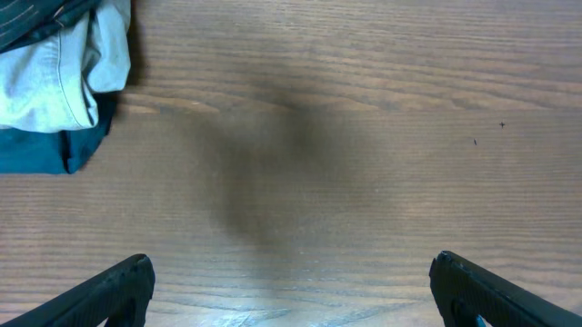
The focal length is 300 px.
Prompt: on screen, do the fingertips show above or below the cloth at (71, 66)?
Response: below

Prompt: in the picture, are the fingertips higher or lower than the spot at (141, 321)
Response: higher

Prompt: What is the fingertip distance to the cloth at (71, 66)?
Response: approx. 9.6 in

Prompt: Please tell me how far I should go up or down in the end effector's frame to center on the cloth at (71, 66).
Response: 1.6 in up

